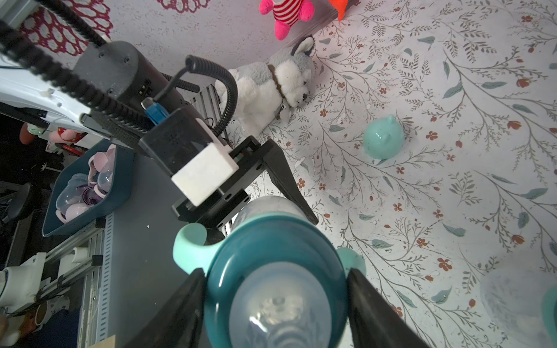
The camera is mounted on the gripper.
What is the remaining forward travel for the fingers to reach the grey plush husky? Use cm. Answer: 40.0
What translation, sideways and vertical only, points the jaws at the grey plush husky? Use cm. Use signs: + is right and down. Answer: -0.9, -5.4
